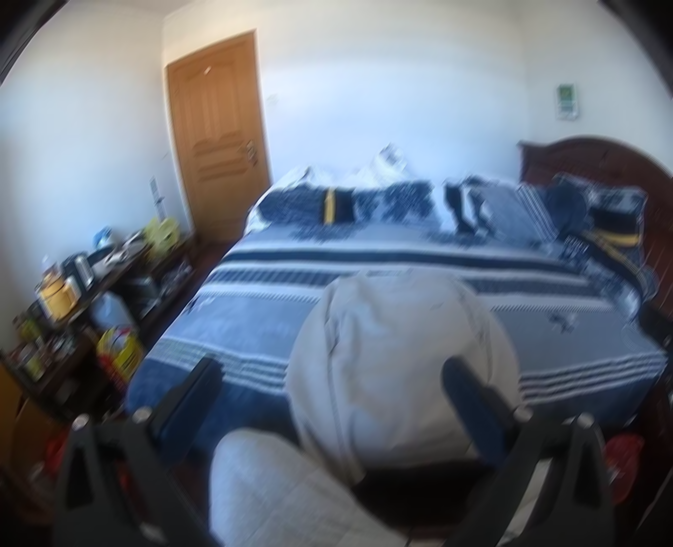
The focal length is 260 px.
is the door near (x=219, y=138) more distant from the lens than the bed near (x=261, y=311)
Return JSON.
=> {"answer": true}
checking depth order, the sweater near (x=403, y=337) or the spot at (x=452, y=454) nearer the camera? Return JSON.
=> {"answer": "spot at (x=452, y=454)"}
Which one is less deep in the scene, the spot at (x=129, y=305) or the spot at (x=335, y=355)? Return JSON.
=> {"answer": "spot at (x=335, y=355)"}
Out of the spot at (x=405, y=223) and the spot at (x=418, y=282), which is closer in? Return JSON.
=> {"answer": "spot at (x=418, y=282)"}
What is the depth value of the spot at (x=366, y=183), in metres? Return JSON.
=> {"answer_m": 1.450}
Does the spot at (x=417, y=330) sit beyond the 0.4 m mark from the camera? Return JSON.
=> {"answer": true}
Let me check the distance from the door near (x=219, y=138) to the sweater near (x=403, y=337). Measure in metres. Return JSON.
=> {"answer_m": 2.361}
